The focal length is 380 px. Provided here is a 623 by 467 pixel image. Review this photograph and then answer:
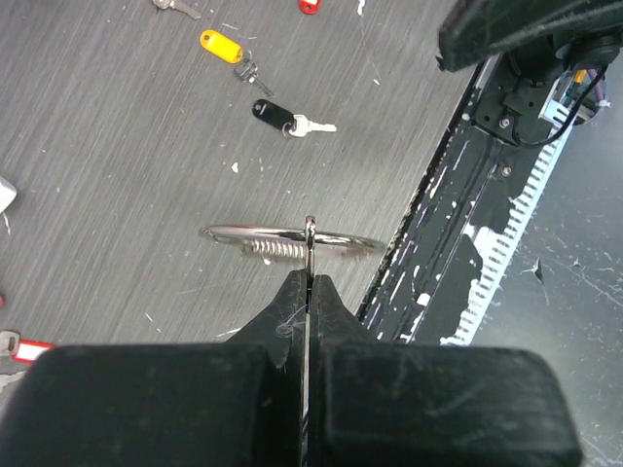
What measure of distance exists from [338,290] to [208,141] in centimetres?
21.5

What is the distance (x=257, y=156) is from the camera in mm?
415

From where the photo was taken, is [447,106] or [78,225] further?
[447,106]

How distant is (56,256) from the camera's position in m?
0.395

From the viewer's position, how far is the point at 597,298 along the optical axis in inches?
17.86

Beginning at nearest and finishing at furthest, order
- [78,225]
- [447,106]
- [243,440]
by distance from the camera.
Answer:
1. [243,440]
2. [78,225]
3. [447,106]

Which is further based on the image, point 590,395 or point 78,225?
point 590,395

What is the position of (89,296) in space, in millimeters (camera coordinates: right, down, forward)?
(-235, 65, 398)

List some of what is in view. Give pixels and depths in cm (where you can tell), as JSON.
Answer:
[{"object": "keyring", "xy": [292, 236]}, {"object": "yellow-tagged key", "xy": [221, 44], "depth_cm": 40.6}, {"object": "black-tagged key", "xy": [275, 113], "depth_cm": 41.1}]

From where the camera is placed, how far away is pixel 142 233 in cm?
40.3

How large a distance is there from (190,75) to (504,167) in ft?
1.203

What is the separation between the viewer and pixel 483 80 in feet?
1.432

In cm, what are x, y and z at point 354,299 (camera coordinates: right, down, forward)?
(4.8, 7.2, 42.7)

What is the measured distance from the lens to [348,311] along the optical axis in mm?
100

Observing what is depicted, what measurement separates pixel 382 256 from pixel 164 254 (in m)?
0.236

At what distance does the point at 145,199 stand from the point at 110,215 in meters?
0.040

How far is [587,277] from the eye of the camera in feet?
1.485

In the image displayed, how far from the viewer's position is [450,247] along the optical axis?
0.436 m
